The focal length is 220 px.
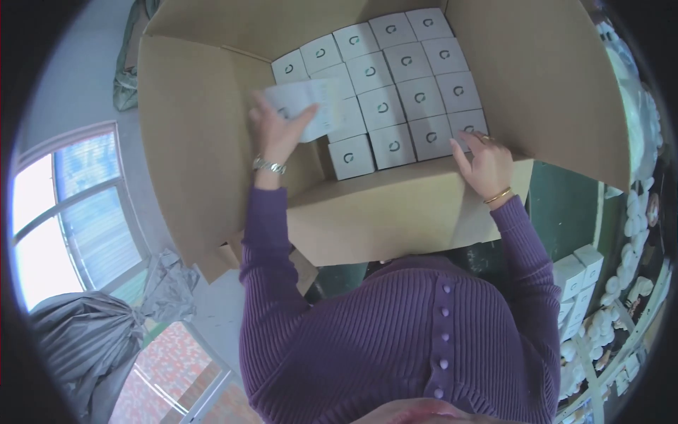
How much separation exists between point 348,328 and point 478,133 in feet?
1.165

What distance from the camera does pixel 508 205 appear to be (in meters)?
0.274

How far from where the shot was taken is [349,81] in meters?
0.522

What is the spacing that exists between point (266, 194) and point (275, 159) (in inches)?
2.40

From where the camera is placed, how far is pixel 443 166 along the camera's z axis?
492mm

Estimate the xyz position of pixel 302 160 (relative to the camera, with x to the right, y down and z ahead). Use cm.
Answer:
(-13.7, -17.0, 66.0)

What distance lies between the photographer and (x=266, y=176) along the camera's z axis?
33.1 centimetres

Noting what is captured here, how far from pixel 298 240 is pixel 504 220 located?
0.456 meters

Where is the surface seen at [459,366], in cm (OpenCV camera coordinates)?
(10.8, 14.4, 14.8)

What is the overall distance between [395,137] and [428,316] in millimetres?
471

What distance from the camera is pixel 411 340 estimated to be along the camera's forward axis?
189 mm

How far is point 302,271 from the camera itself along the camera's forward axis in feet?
4.951

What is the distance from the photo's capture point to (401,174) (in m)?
0.534

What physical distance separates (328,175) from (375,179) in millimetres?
249

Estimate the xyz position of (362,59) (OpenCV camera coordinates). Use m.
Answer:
(0.047, -0.433, 0.491)

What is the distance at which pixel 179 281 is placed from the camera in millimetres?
859

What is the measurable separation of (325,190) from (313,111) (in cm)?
31.7

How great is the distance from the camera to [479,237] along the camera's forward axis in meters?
0.444
